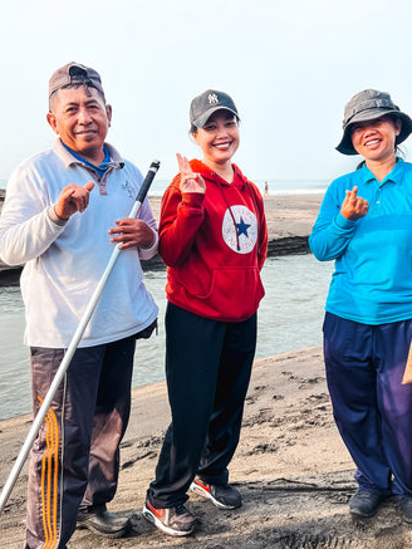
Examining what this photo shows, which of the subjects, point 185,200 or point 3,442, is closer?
point 185,200

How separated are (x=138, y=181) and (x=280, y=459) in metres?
2.00

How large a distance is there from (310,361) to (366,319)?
3418mm

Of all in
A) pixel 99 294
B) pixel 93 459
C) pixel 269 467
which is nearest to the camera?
pixel 99 294

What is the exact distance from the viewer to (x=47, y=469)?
2.26 meters

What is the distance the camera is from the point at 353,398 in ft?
9.06

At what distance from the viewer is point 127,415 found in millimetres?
2683

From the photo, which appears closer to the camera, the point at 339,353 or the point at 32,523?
the point at 32,523

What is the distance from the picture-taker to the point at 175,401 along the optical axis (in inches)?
104

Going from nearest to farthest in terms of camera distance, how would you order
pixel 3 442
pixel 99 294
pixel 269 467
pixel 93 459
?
pixel 99 294
pixel 93 459
pixel 269 467
pixel 3 442

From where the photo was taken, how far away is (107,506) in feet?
10.1

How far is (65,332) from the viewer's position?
2287 mm

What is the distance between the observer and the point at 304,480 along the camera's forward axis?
3231 mm

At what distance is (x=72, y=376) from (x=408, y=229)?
1568mm

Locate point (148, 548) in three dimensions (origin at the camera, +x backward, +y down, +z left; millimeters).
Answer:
(-2592, 1223, 255)

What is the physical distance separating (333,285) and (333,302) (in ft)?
0.30

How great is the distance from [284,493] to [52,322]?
1.62 m

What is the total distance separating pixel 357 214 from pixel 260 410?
259 centimetres

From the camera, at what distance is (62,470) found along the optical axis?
227 centimetres

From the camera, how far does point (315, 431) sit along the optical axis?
407cm

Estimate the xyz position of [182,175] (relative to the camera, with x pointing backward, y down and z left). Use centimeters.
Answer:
(-246, -42, 10)

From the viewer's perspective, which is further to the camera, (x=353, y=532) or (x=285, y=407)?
(x=285, y=407)

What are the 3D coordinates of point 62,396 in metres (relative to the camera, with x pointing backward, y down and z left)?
(-2.25, 0.47, 0.55)
